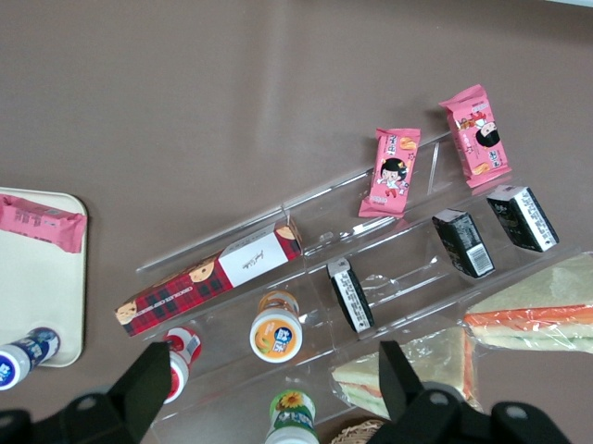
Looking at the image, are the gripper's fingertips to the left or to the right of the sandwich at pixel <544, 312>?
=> left
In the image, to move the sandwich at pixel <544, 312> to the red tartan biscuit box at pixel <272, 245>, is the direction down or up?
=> up
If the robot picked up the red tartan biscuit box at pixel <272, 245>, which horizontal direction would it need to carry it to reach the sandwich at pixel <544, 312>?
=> right
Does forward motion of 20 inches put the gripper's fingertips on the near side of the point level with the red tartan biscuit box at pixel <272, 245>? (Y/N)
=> N
